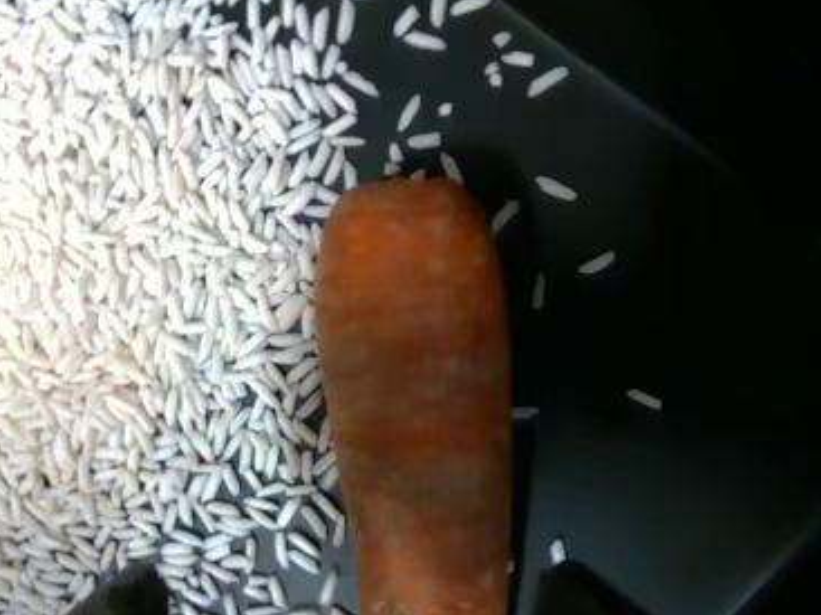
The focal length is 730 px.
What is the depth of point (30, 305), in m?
0.130
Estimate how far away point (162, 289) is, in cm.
12.6
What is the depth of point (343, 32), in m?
0.116
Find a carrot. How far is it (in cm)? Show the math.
Location: (414, 345)
Edge pixels: (341, 470), (508, 456)
Size in pixels = sqrt((508 - 341)**2 + (470 - 456)**2) = 168 px
Actual size ~ 2.4 cm
Distance from the camera = focal length * actual size / size in pixels = 730 * 2.4 / 168 = 10.4 cm
